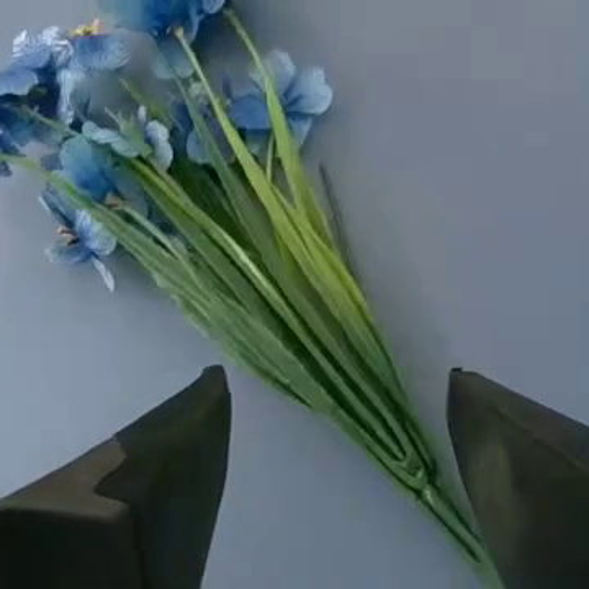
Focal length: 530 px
delta to the blue flowers at pixel (76, 130) (gripper frame) (cm; count right and down and forward as positive):
[-7.6, -4.9, +7.2]
